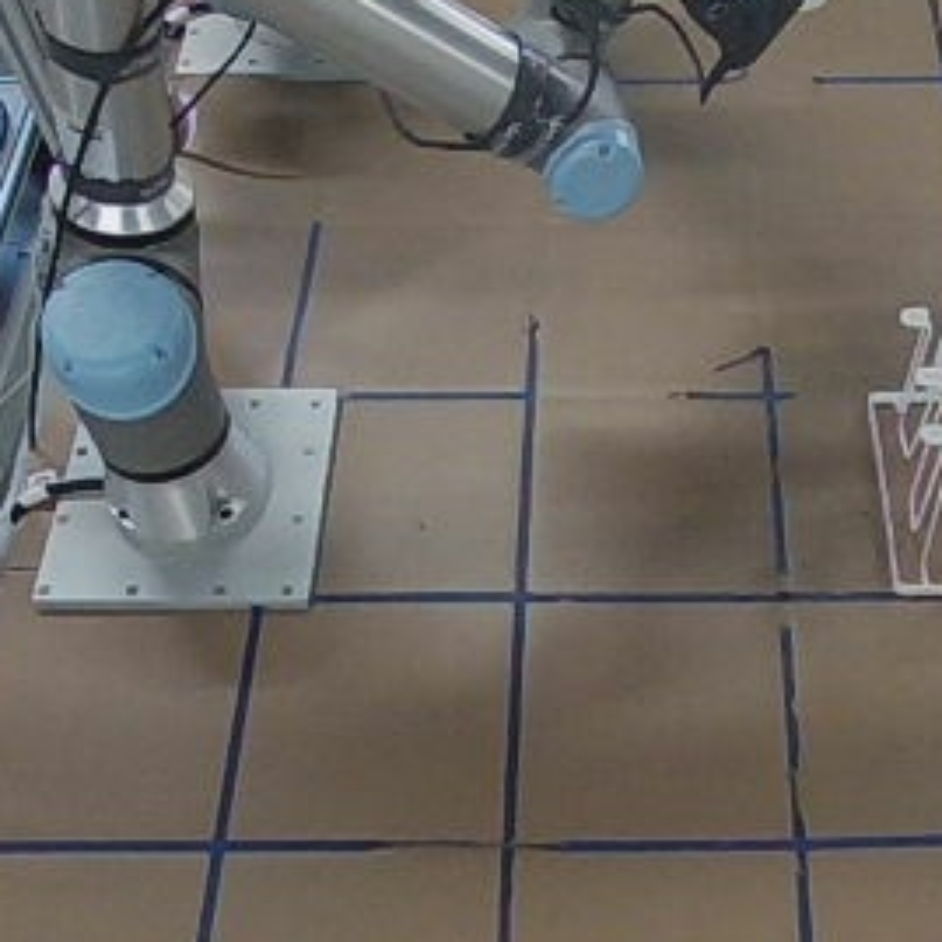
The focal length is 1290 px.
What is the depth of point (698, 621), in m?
1.167
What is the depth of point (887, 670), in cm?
114.2
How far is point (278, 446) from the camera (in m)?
1.242
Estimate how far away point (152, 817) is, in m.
1.078
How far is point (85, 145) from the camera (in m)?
1.011
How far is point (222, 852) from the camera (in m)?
1.060
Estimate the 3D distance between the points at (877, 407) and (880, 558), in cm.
17.9
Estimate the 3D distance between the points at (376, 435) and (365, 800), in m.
0.388
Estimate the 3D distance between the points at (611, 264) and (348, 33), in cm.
57.3
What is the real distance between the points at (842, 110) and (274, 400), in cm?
74.5
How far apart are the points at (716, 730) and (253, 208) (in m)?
0.817
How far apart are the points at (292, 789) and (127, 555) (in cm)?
29.0
